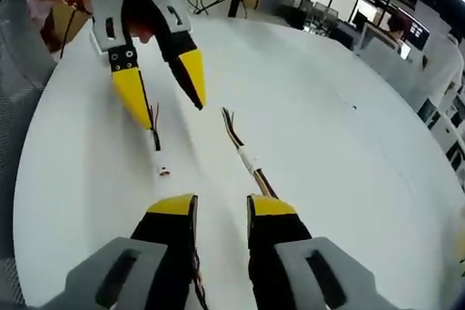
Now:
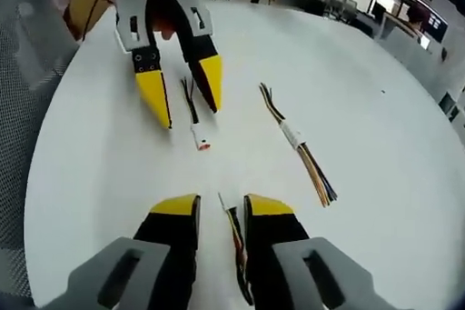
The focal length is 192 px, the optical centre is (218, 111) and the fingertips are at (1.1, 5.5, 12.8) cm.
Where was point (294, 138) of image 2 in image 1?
[250, 164]
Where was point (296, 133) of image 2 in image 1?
[252, 159]
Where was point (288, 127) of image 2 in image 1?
[245, 154]
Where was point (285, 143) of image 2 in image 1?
[242, 168]
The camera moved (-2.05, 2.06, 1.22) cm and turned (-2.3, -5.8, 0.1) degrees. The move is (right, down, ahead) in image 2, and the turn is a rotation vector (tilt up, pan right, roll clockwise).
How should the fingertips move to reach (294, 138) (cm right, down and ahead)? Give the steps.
Same point in image 1: (250, 164)
Lens distortion: too large to triangulate
Estimated depth: about 17.7 cm
Right of the camera: about 7.5 cm
Down from the camera: about 2.7 cm
From the fingertips = (right, down, depth) - fingertips = (7.5, 2.7, 17.7) - (1.1, 5.5, 12.8) = (6.4, -2.8, 4.9) cm
Between the fingers? no
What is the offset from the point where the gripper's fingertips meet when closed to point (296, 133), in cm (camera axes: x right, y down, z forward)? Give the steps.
Same point in image 1: (252, 159)
Lens distortion: too large to triangulate
Estimated depth: about 18.0 cm
Right of the camera: about 7.8 cm
Down from the camera: about 2.2 cm
From the fingertips = (right, down, depth) - fingertips = (7.8, 2.2, 18.0) - (1.1, 5.5, 12.8) = (6.7, -3.3, 5.2) cm
Between the fingers? no
